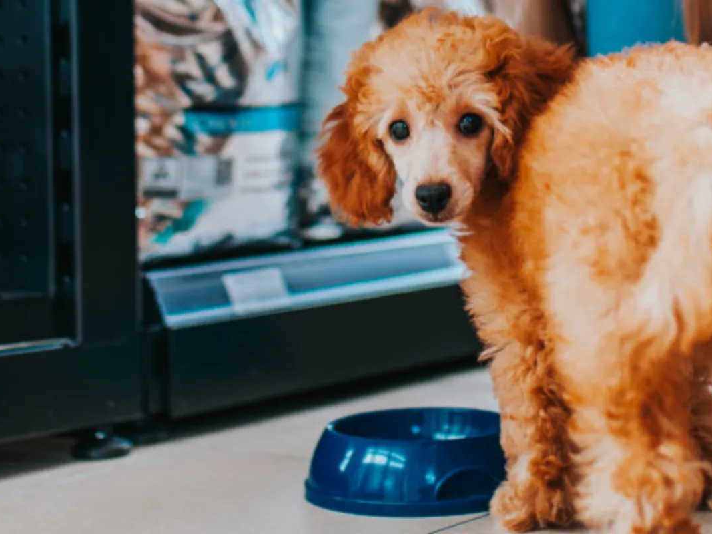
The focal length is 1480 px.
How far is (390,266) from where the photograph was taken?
227 centimetres

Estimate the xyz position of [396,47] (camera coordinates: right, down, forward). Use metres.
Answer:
(0.03, -0.18, 1.24)

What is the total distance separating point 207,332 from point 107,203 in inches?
9.6

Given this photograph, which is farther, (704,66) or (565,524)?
(565,524)

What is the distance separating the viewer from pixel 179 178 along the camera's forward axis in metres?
1.98

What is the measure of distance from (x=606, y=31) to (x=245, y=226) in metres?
0.72

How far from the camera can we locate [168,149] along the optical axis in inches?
77.2

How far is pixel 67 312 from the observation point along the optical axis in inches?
71.1

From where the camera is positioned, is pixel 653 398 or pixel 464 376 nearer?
pixel 653 398

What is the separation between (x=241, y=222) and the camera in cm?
209

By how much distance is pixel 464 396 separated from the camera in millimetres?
2180

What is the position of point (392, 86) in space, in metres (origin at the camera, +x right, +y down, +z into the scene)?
(0.03, -0.15, 1.22)

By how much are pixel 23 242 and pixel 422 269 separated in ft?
2.35

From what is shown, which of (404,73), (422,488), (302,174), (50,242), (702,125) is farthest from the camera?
(302,174)

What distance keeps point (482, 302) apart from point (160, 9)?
0.77 m

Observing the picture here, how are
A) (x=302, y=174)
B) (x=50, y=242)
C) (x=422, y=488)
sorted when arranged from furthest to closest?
(x=302, y=174)
(x=50, y=242)
(x=422, y=488)

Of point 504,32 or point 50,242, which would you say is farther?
point 50,242

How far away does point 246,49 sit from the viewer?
79.9 inches

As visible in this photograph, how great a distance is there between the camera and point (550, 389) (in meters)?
1.33

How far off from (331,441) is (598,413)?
1.68ft

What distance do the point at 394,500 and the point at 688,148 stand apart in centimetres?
60

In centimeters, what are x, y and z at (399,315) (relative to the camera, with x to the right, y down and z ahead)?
(7, 7, 223)

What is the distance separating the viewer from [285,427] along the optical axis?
2.01m
